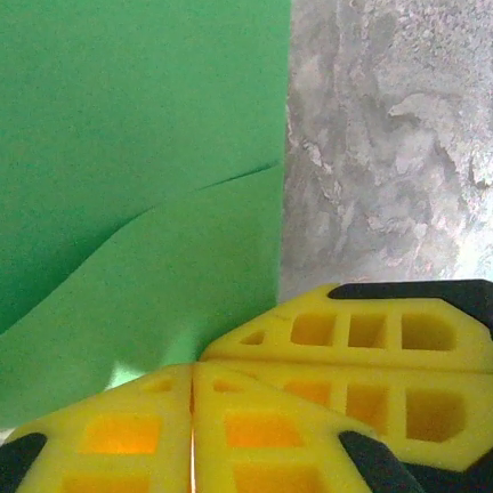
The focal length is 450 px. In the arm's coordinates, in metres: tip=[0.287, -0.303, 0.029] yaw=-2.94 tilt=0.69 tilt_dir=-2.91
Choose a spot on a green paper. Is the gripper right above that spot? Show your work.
Green paper: pixel (16, 98)
Where the gripper would land: (160, 361)
Gap right in the picture ≈ -0.022 m
Gap up in the picture ≈ 0.060 m
Picture right, in the arm's axes = (cos(yaw), sin(yaw)) = (cos(-2.94), sin(-2.94)) = (-0.980, -0.200)
Picture up, in the arm's axes = (-sin(yaw), cos(yaw)) = (0.200, -0.980)
Move = gap right · picture right + gap up · picture up = -0.022 · (-0.980, -0.200) + 0.060 · (0.200, -0.980) = (0.034, -0.054) m
Target = tip + move = (0.287, -0.303) + (0.034, -0.054) = (0.321, -0.357) m
Length of the move = √(0.034² + (-0.054)²) = 0.064 m
Lined up (within 0.02 m)? 0.064 ≥ 0.02, so no
